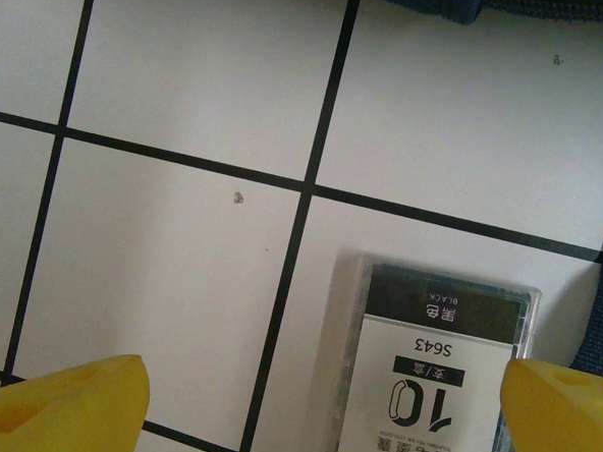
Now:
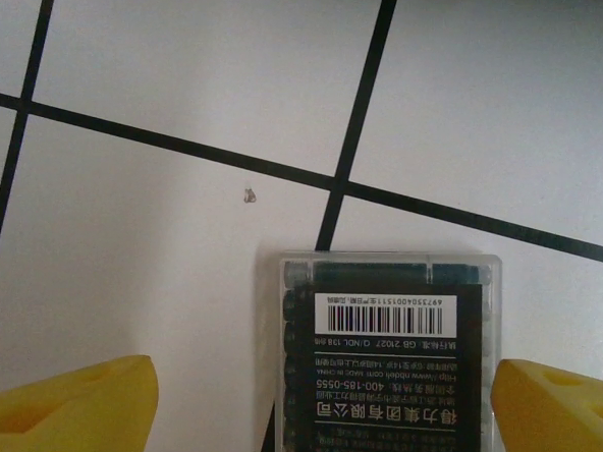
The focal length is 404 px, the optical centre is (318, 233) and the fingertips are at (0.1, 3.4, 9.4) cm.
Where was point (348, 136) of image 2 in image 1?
[314, 149]
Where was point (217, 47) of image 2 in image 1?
[208, 78]
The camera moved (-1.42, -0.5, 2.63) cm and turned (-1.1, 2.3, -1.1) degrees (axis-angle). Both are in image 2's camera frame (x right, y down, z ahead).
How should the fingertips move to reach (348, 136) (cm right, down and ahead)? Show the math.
Match in image 1: (314, 149)
Lens distortion: small
With the camera's turn undone = (314, 149) rotated by (1.1, -2.3, 1.1) degrees = (299, 141)
Parallax in x = 299 - 348 = -49 px
Pixels from centre = 299 - 318 = -19 px
Depth = (focal length × move right - pixels from centre × move ahead) / parallax = (404 × (-1.42) - (-19) × 2.63) / (-49) = (-573.68 - (-49.97)) / (-49) = -523.71 / (-49) = 10.7 cm
Right of the camera = (x - centre x) × depth / focal length = (348 - 318) × 10.7 / 404 = 0.8 cm
Down from the camera = (y - centre y) × depth / focal length = (136 - 233) × 10.7 / 404 = -2.6 cm
From the fingertips = (right, down, depth) - fingertips = (0.8, -2.6, 10.7) - (0.1, 3.4, 9.4) = (0.7, -6.0, 1.3) cm
Between the fingers? no
